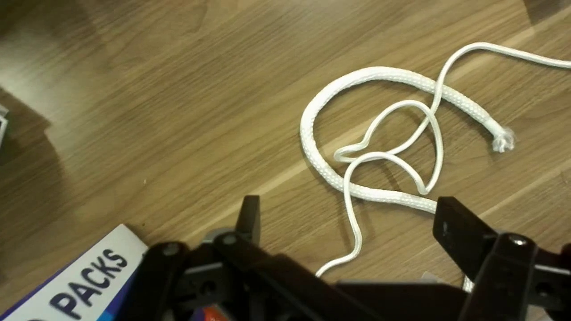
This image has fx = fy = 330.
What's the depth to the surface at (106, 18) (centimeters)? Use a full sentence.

Relative to the camera, the surface at (106, 18) sits at a depth of 32 centimeters.

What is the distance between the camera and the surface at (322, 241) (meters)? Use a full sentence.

In this image, the depth of the surface at (322, 241) is roughly 0.37 meters.

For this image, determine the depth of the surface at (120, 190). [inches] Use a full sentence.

In camera coordinates, the surface at (120, 190) has a depth of 13 inches.

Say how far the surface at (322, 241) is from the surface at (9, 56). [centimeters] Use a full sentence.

The straight-line distance between the surface at (322, 241) and the surface at (9, 56) is 37 centimeters.

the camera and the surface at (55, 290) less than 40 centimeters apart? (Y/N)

Y

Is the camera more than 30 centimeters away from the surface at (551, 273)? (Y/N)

N

